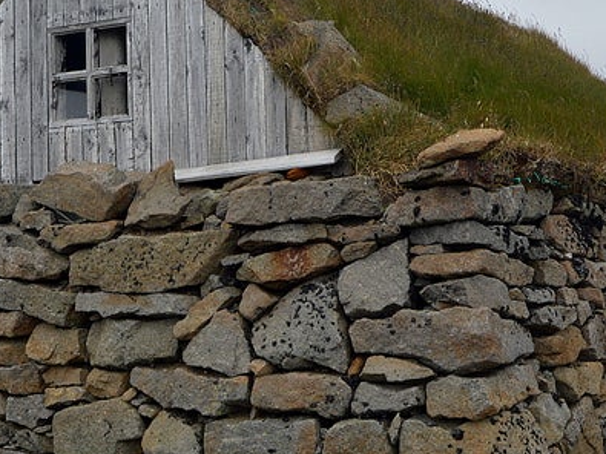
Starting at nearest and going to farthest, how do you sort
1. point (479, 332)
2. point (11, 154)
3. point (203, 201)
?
point (479, 332) → point (203, 201) → point (11, 154)

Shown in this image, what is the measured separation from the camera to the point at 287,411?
560 centimetres

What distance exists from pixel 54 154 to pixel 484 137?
3.89 metres

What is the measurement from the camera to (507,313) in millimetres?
5592

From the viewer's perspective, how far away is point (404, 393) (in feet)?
17.4

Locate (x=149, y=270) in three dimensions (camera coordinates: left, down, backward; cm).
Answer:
(104, 30, -625)

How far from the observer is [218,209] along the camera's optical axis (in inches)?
243

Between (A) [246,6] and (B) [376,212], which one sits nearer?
(B) [376,212]

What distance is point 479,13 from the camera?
12.5 meters

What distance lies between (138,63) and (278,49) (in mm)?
1348

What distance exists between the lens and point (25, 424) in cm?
655

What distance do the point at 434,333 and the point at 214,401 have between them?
1.46 metres

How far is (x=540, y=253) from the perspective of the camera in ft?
19.6

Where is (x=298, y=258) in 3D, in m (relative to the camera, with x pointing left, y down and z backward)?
(0.03, 0.19, -5.74)

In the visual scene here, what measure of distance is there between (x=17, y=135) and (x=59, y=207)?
150 centimetres

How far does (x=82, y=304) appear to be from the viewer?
645cm

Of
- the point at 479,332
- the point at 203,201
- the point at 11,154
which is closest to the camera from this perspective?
the point at 479,332

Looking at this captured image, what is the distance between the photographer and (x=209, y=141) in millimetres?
7172

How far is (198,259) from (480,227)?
1.82 meters

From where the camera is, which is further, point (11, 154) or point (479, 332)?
point (11, 154)

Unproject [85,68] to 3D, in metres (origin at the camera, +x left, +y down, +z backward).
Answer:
(1.87, -1.36, -7.87)

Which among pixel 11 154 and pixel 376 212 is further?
pixel 11 154

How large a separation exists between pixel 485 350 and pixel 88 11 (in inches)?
178
